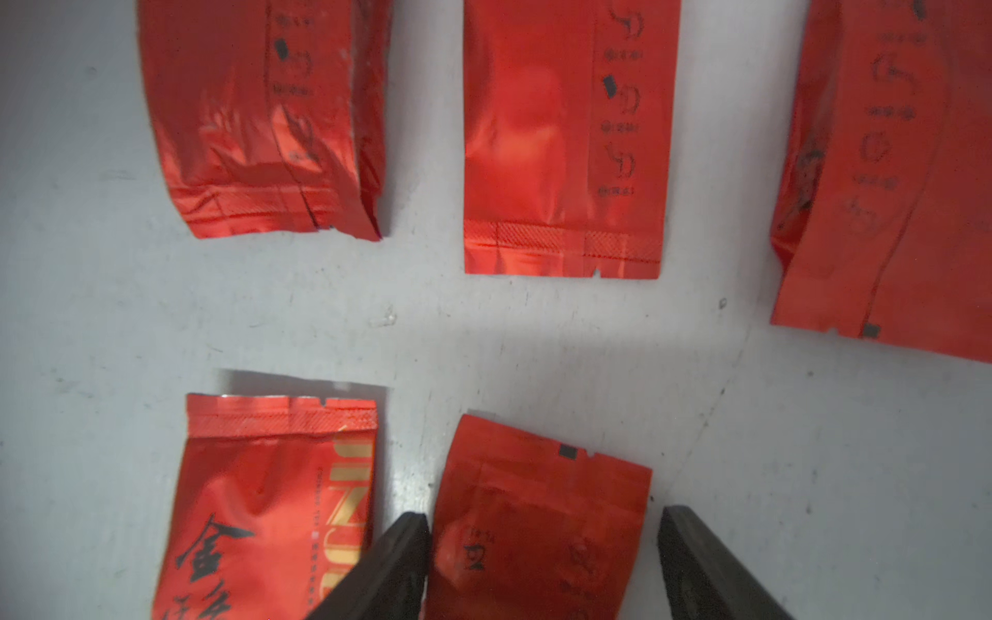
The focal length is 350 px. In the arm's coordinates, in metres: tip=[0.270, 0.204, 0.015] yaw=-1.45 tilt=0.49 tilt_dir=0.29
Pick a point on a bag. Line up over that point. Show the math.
Bag: at (570, 67)
Spot straight below the gripper: (531, 521)
Gap right in the image: about 0.009 m
Gap up in the image: about 0.111 m
Image right, in the arm's axes = (cos(yaw), sin(yaw)) = (cos(-1.45), sin(-1.45)) = (0.121, -0.993)
Image up, in the arm's axes = (-sin(yaw), cos(yaw)) = (0.993, 0.121)
Move = gap right * image right + gap up * image up = 0.009 * (0.121, -0.993) + 0.111 * (0.993, 0.121) = (0.111, 0.004) m
Target = tip + move = (0.270, 0.204) + (0.111, 0.004) = (0.381, 0.208) m
Distance to move = sqrt(0.111^2 + 0.004^2) = 0.111 m
Lined up before the move (within 0.02 m)? 0.111 >= 0.02, so no
